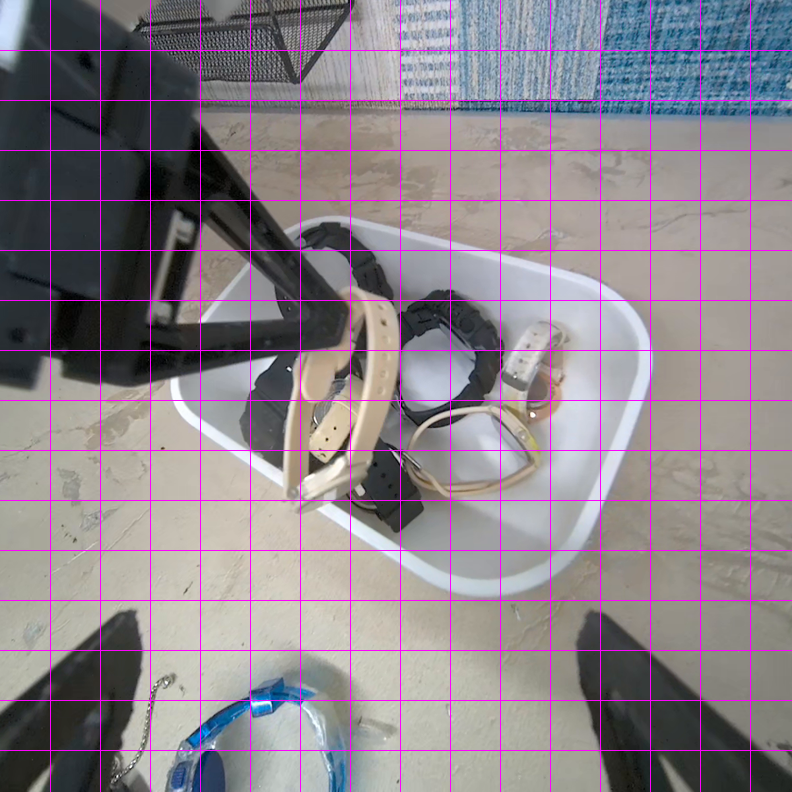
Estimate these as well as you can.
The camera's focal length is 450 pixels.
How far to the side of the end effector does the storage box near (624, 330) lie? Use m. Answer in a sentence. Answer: With respect to the gripper tips, the lateral displacement of the storage box near (624, 330) is 0.129 m right.
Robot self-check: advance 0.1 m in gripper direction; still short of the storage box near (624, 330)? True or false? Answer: True.
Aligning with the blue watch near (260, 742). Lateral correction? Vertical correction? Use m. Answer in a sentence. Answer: Getting the TCP in line with the blue watch near (260, 742) takes 0.051 m left and 0.159 m down.
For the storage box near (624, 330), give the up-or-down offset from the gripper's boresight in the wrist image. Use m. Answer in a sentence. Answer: Aligning the fingers with the storage box near (624, 330), as seen in the wrist camera, takes a vertical move of 0.015 m up.
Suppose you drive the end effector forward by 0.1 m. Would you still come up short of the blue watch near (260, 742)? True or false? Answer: False.
